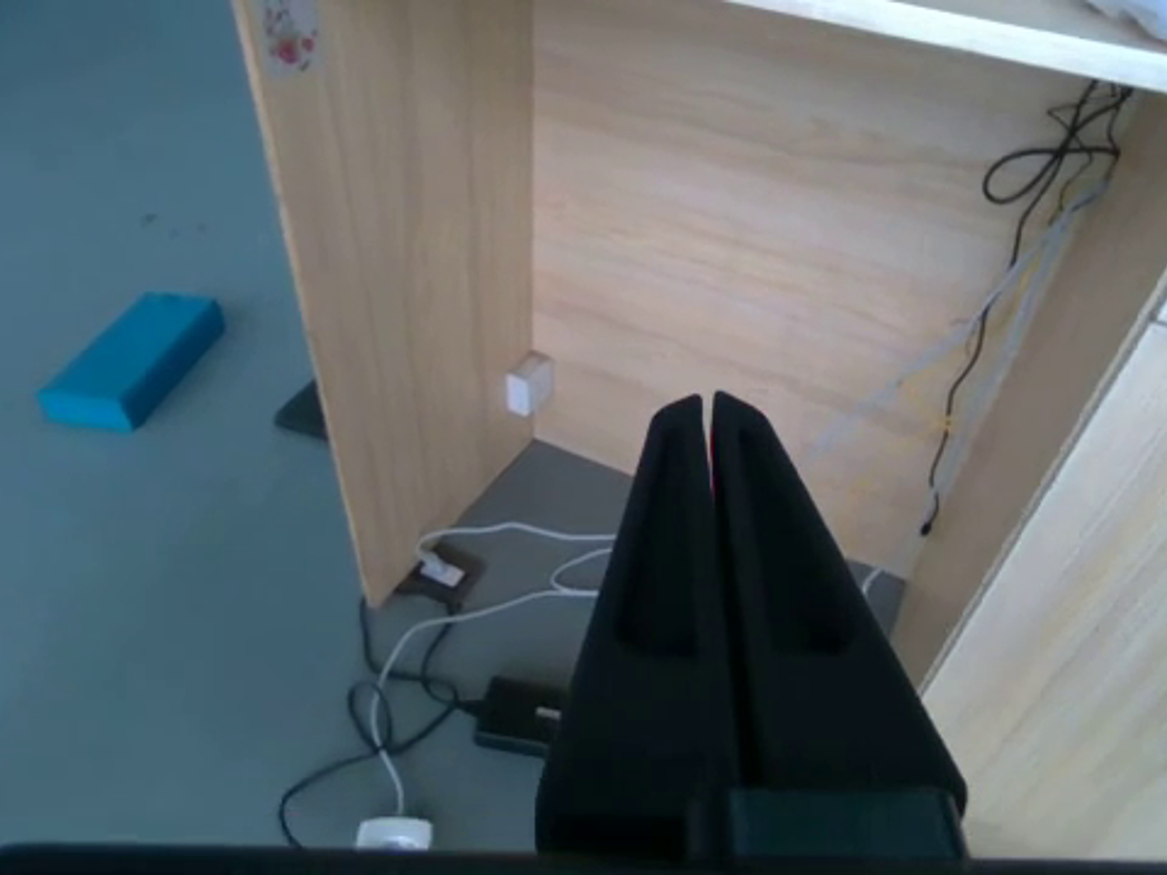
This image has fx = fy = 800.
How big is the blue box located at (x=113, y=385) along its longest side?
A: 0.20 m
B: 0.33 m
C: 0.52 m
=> B: 0.33 m
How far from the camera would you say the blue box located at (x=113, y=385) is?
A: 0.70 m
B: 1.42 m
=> B: 1.42 m
